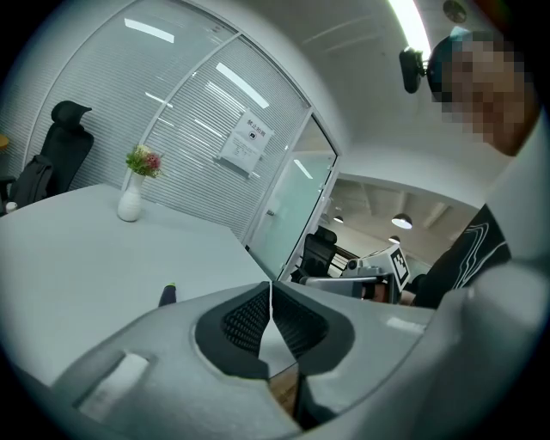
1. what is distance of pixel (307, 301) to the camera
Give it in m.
0.074
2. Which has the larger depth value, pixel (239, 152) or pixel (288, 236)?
pixel (288, 236)
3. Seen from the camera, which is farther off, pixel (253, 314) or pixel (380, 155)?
pixel (380, 155)
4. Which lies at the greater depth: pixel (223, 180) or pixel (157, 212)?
pixel (223, 180)
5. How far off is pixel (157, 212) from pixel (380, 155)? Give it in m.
2.773
